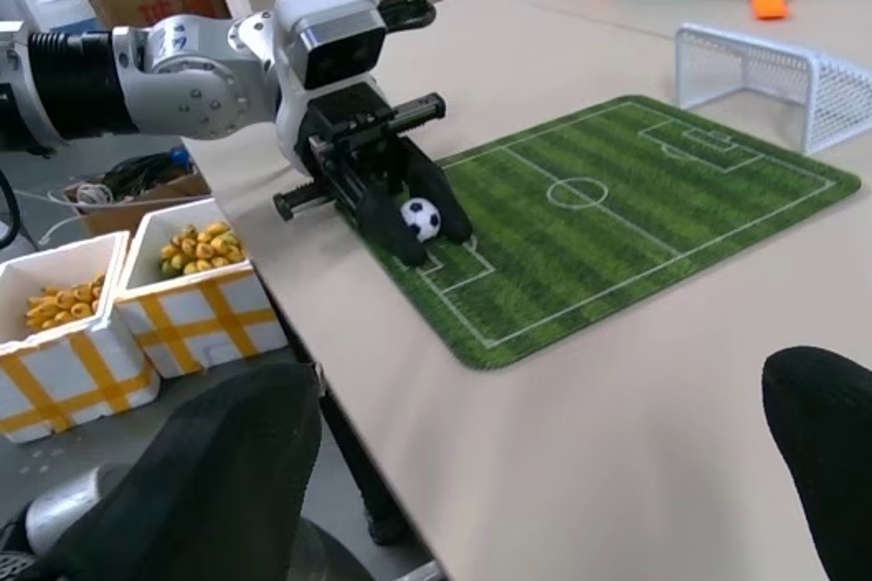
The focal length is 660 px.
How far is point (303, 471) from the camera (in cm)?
9.4
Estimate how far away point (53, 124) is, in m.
0.37
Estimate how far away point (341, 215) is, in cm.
38.2
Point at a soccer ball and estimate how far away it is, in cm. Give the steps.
Location: (420, 212)
Opposite edges: (409, 200), (436, 235)
Size in pixels = sqrt((436 - 409)**2 + (235 - 200)**2) = 44 px
Actual size ~ 2.3 cm
Depth = focal length * actual size / size in pixels = 660 * 2.3 / 44 = 34.5 cm
